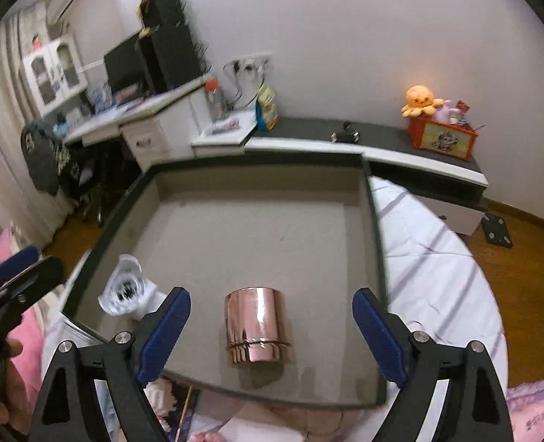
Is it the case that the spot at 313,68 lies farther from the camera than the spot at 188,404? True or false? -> true
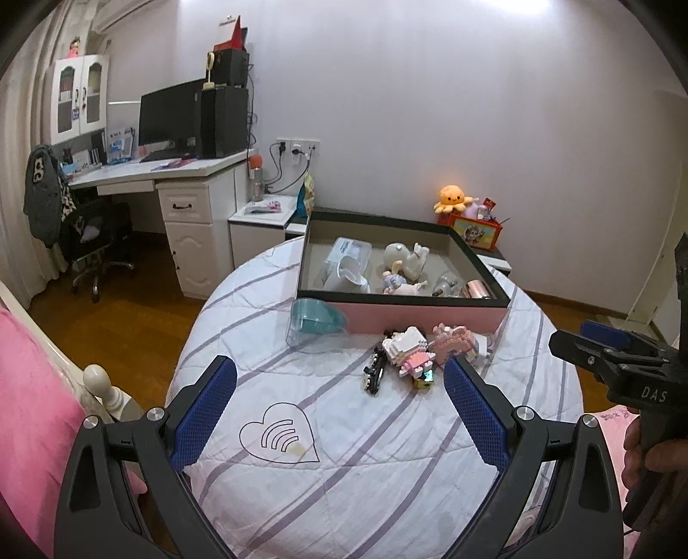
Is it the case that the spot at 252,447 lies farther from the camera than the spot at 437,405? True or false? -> false
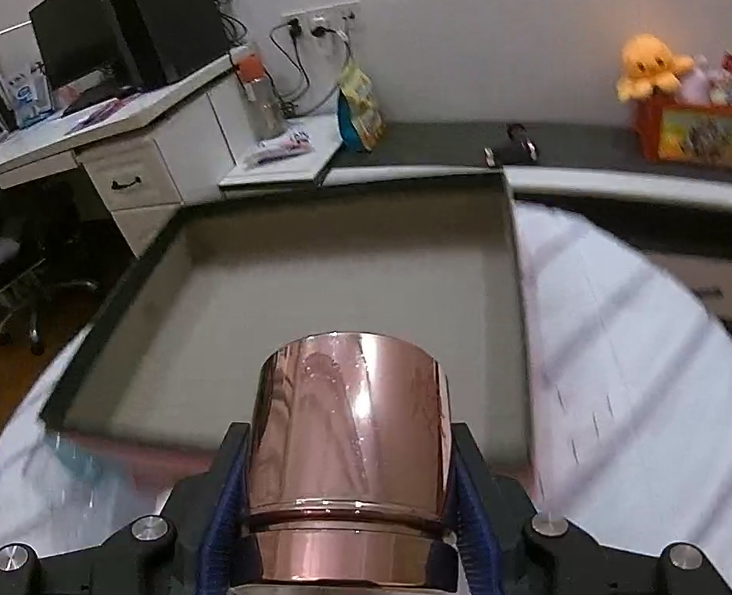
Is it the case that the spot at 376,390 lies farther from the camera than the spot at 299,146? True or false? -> false
